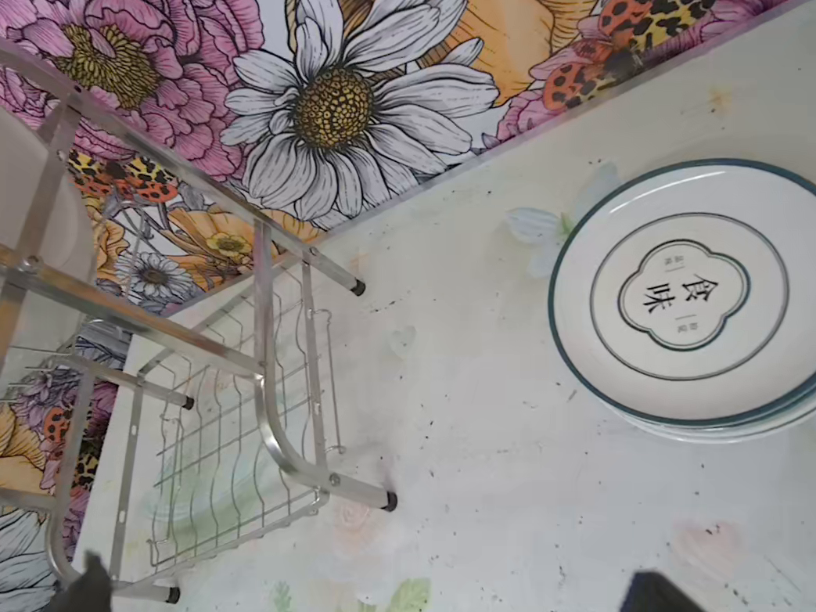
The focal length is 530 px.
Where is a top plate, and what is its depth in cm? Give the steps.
Pixel: (713, 288)
Edges: (705, 161), (719, 425)
Size in the image = √((719 - 705)² + (425 - 161)²) = 264 px
Actual size ≈ 17.5 cm
Distance from the camera = focal length × actual size / size in the image = 530 × 17.5 / 264 = 35.1 cm
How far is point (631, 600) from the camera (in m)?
0.091
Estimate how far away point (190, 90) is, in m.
0.545
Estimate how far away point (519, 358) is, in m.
0.447
